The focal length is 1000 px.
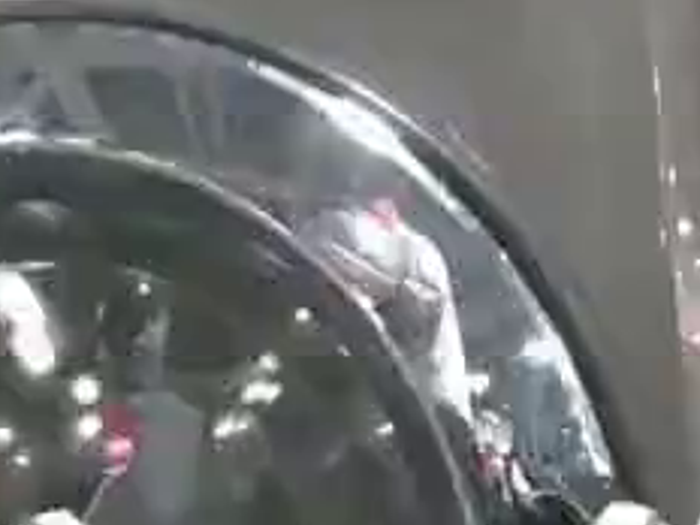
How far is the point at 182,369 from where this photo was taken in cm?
49.2

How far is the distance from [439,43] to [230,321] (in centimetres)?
17.1

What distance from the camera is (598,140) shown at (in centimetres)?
48.5

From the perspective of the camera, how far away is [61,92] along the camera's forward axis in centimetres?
47.4

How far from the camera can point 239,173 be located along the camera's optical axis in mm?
464

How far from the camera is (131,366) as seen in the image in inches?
19.39

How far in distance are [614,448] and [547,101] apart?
0.17m

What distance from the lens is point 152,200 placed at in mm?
474

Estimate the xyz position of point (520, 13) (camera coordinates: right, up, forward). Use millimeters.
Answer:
(83, 123, 499)

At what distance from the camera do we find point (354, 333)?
1.499ft

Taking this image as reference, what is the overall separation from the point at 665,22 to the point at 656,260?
0.395 ft

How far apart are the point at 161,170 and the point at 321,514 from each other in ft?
0.58

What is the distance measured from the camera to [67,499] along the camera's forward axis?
486 millimetres

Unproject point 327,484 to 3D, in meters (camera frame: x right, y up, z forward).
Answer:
(-0.012, -0.104, 0.471)

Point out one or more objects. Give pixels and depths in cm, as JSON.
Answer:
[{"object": "door", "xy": [58, 466], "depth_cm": 49.0}]
